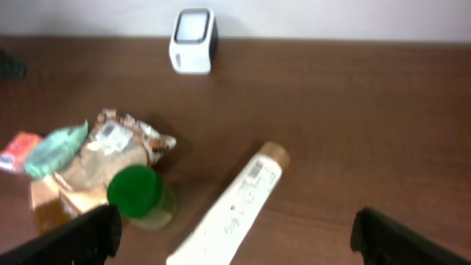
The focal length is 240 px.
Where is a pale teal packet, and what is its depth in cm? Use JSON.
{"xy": [51, 155], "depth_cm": 40.8}
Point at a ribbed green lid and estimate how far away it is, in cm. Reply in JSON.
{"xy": [136, 185], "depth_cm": 30.1}
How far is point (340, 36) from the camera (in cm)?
53.4
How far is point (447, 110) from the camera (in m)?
0.401
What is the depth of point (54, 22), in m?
0.707
